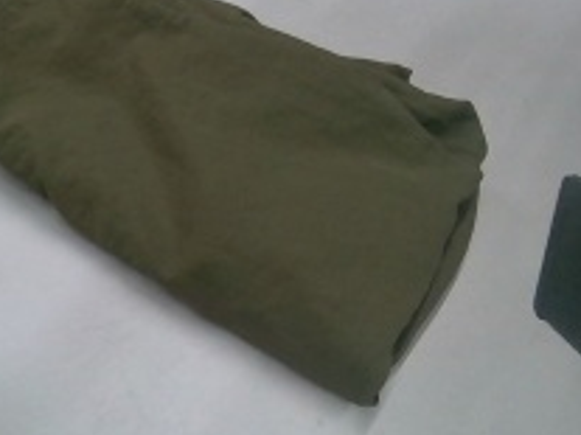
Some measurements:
Question: Is it the case that point column 545, row 122 lies farther from the camera than point column 228, row 150? (Y/N)
Answer: Y

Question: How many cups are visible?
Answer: Zero

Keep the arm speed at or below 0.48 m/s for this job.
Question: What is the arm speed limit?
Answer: 0.48 m/s

Question: Tell me the distance between the camera and point column 501, row 315.
Answer: 28.9 cm

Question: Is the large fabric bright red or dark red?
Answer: Green

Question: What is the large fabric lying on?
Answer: The large fabric is lying on a pale, whitish surface.

Question: What depth does the camera see the garment at column 195, row 133 at?
Answer: 26.3 cm

